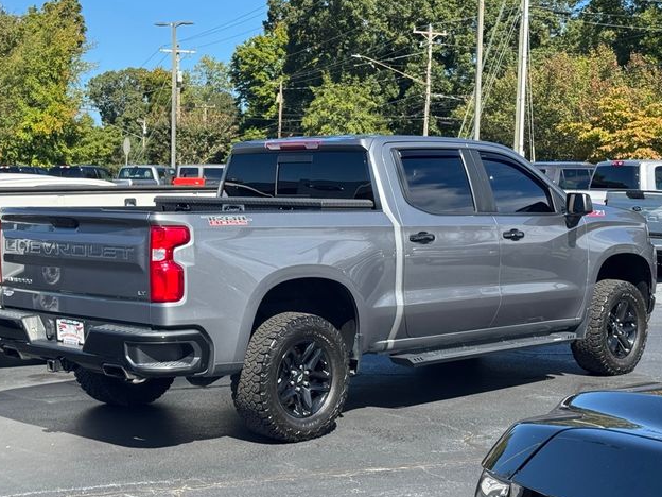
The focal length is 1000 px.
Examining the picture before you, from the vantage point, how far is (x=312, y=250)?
6551mm

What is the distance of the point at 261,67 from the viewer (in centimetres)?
7980

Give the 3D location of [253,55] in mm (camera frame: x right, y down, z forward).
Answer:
(-6177, -15253, 79487)

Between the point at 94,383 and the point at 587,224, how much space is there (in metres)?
4.25

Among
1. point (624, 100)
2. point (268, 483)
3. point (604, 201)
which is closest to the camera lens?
point (268, 483)

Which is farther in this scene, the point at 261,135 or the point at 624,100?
the point at 261,135

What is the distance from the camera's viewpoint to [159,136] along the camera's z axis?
70412 mm

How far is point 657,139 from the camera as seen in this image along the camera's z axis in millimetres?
33930

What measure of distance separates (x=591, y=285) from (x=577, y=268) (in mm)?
260

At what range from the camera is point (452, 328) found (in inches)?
294

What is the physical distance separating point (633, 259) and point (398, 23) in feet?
175

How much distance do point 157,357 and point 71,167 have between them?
114ft

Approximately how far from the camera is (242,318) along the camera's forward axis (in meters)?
6.19

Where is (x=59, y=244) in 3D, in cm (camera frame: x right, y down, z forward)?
(-174, -2, 646)

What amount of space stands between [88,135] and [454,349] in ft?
135

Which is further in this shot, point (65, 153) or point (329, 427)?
point (65, 153)

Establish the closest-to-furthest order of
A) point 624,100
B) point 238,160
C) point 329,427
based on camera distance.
point 329,427
point 238,160
point 624,100

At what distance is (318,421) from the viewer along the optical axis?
6.61 m

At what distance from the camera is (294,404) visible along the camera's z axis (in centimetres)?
655

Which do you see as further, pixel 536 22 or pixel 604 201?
pixel 536 22

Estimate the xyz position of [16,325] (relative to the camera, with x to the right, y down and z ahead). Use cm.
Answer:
(-209, 51, 667)

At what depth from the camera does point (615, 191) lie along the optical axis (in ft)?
59.8

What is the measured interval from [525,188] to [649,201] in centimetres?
1019
